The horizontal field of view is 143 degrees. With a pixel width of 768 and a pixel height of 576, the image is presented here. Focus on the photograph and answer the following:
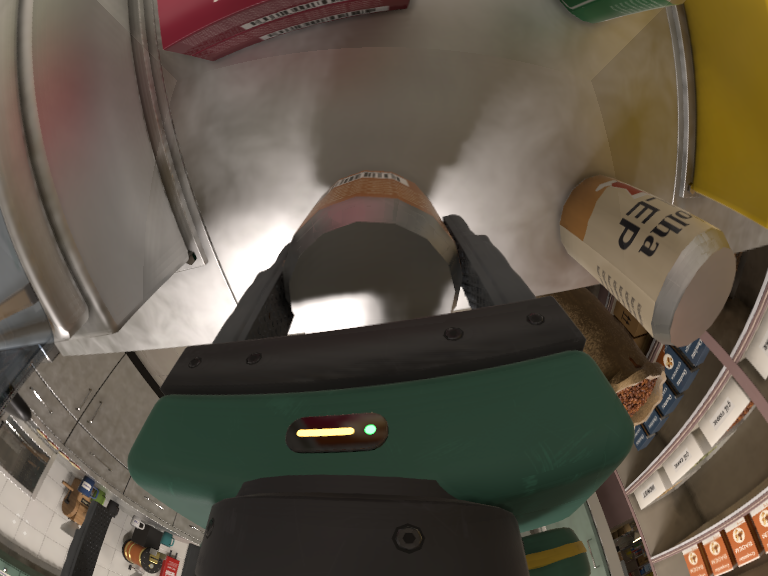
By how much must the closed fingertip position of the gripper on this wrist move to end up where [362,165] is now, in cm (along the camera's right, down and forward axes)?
(-1.1, -7.0, 4.3)

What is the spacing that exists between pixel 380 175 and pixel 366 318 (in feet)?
0.276

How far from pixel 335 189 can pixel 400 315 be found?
0.074 metres

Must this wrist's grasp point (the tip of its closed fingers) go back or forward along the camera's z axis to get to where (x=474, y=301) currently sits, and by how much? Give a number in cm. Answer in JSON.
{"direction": "back", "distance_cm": 6.0}

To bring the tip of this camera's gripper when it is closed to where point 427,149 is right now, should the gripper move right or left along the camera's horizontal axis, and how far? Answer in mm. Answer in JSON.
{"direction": "right", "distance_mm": 40}

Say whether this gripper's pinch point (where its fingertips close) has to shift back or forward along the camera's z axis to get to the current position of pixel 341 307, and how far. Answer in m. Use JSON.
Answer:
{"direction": "back", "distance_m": 0.051}

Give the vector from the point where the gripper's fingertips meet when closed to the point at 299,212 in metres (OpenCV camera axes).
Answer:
(-0.065, -0.038, 0.062)

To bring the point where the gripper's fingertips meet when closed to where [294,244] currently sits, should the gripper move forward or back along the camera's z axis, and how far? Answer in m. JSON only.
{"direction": "back", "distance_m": 0.058}

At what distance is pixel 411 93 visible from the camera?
0.650 ft

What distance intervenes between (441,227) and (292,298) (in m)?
0.071

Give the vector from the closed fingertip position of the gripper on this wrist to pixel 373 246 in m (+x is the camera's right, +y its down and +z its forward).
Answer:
(0.002, 0.010, -0.066)

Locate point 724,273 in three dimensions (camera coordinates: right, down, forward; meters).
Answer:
(0.218, -0.009, 0.108)

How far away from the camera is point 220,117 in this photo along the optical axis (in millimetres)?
200

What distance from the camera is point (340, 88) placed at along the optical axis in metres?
0.195

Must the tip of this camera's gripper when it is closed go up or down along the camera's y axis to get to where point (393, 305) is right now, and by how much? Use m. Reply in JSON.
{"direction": "down", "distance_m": 0.033}

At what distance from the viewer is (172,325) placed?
30.8 centimetres

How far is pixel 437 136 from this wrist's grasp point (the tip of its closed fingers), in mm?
108

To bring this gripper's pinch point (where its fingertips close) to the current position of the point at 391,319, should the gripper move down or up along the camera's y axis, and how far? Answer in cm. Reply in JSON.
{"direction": "down", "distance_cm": 4.0}

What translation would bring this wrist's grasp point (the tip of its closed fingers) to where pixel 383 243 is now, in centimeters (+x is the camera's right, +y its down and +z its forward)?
(0.6, 0.9, -6.6)

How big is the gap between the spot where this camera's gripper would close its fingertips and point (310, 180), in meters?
0.094
